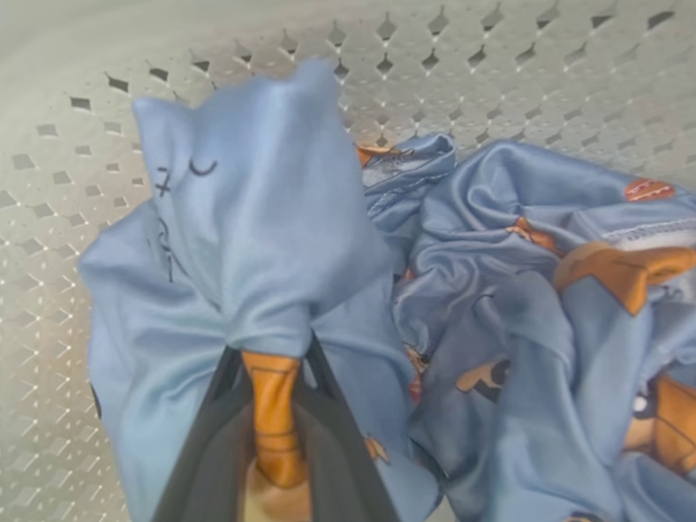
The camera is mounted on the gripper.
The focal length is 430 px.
Euclidean the surface at (690, 468)–the surface at (457, 90) = 11.6 centimetres
the surface at (457, 90) z distance from camera = 14.2 centimetres
the surface at (633, 313) camera range = 10.8 centimetres
estimated depth of the surface at (534, 463) = 11.3 centimetres
